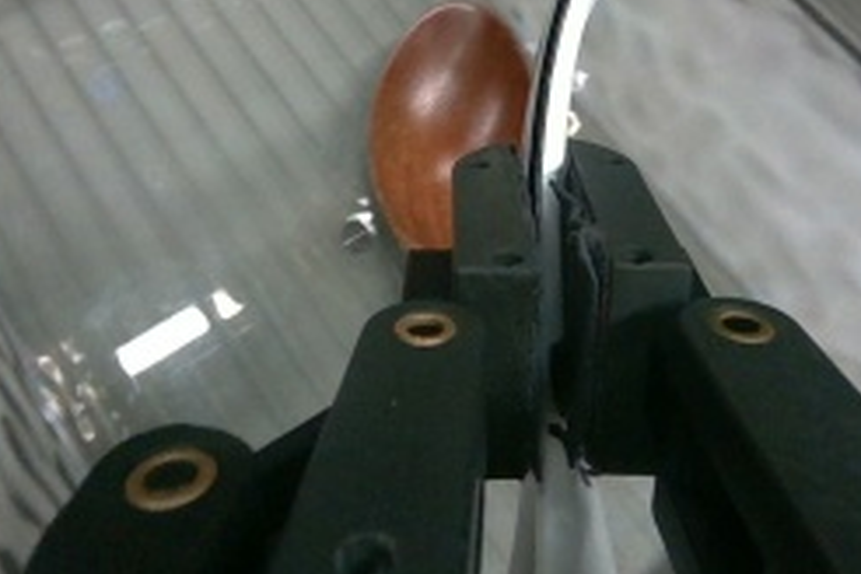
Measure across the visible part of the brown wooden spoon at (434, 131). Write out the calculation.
Actual span ~ 5.4 cm
Edges: (381, 211), (507, 25)
Span in pixels = sqrt((507 - 381)**2 + (211 - 25)**2) = 225 px
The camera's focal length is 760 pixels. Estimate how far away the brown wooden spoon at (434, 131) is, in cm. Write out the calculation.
Distance = focal length * actual span / span in pixels = 760 * 5.4 / 225 = 18.2 cm
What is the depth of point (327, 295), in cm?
17.8
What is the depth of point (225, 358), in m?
0.169
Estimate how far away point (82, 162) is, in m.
0.185
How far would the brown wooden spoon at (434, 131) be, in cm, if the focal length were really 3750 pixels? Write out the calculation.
Distance = focal length * actual span / span in pixels = 3750 * 5.4 / 225 = 90.0 cm
